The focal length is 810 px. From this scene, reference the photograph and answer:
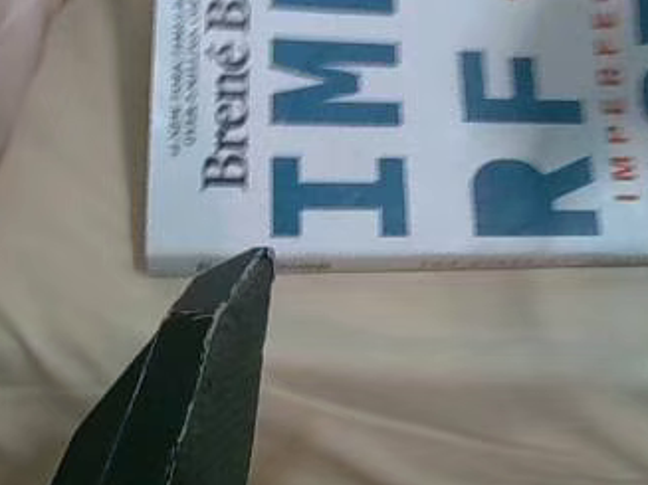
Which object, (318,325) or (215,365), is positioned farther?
(318,325)

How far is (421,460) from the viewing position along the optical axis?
0.751 feet

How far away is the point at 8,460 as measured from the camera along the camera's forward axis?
0.226 metres

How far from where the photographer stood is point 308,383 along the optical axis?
215 millimetres

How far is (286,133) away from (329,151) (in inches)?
0.53

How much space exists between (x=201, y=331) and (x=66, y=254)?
0.462ft

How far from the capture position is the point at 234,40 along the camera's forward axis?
0.232 m

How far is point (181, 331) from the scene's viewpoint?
0.291 ft

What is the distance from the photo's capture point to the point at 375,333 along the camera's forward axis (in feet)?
0.721

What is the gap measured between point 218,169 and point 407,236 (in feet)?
0.183

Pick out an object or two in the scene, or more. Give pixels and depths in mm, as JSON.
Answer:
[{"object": "book", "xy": [454, 62], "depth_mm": 241}]

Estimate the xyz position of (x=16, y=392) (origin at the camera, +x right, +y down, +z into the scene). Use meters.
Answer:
(-0.077, 0.038, 0.212)

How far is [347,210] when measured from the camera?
0.743 ft

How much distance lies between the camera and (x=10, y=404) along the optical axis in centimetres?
21.4

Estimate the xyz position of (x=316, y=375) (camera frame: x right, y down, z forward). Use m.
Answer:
(-0.002, 0.034, 0.216)

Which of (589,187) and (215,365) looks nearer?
(215,365)

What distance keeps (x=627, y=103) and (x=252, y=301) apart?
180 millimetres
